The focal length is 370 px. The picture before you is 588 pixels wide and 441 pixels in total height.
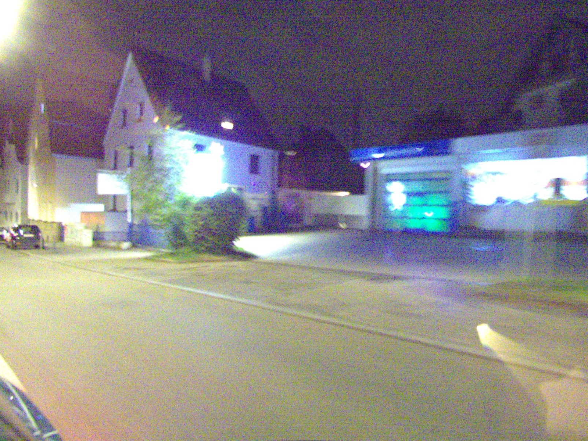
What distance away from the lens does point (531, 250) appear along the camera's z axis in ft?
38.3

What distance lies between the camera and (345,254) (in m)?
13.2

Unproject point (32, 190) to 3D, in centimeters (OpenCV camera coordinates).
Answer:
(-2451, -274, 3574)

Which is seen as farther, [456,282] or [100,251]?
[100,251]

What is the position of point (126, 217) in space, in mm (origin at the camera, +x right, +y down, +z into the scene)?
(-11524, -213, 25902)

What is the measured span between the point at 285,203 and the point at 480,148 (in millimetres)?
10253

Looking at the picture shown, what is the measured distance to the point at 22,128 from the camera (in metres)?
41.1

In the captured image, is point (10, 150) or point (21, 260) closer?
point (21, 260)

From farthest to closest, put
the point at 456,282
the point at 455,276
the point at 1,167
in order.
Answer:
the point at 1,167, the point at 455,276, the point at 456,282

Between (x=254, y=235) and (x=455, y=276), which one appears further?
(x=254, y=235)

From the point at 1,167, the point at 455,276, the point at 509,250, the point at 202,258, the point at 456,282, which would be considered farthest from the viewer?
the point at 1,167

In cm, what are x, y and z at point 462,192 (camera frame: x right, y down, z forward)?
(800, -131, 1702)

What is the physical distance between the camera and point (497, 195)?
16.0m

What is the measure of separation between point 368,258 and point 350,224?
9.59 m

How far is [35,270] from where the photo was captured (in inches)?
501

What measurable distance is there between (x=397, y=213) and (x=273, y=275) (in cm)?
1457

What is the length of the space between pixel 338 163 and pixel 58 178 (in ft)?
97.6

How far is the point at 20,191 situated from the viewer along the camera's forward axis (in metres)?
39.5

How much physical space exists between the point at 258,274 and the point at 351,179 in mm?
34282

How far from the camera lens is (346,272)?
1000cm

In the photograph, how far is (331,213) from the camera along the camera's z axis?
74.1 feet

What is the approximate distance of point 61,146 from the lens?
30.8 m

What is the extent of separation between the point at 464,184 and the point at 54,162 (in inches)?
1211
